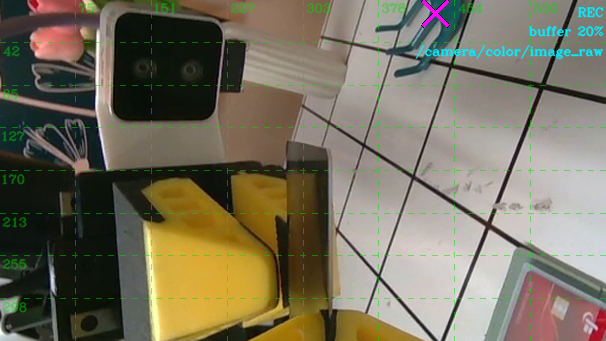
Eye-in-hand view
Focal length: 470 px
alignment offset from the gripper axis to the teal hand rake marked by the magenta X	10 cm to the right / 1 cm up.
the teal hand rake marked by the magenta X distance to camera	41 cm.
